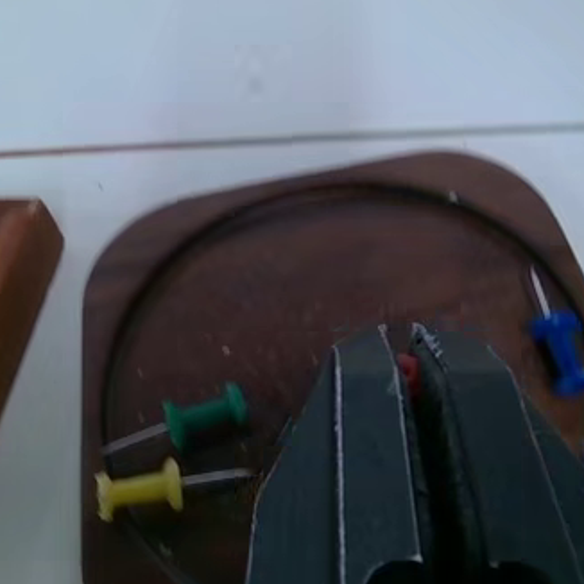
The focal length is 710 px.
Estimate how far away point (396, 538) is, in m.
0.060
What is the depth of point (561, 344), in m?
0.123
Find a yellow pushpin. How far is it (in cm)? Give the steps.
Pixel: (142, 493)
Edge pixels: (96, 495), (253, 475)
Size in pixels = sqrt((253 - 96)**2 + (495 - 475)**2) = 158 px
Physical size ~ 2.5 cm
Distance from the camera = focal length * physical size / size in pixels = 710 * 2.5 / 158 = 11.2 cm
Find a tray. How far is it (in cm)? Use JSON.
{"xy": [255, 258], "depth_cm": 14.3}
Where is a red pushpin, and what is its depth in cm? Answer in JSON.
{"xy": [409, 368], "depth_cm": 8.5}
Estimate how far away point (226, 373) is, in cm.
12.8
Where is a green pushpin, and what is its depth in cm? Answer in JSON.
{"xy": [203, 416], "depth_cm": 12.1}
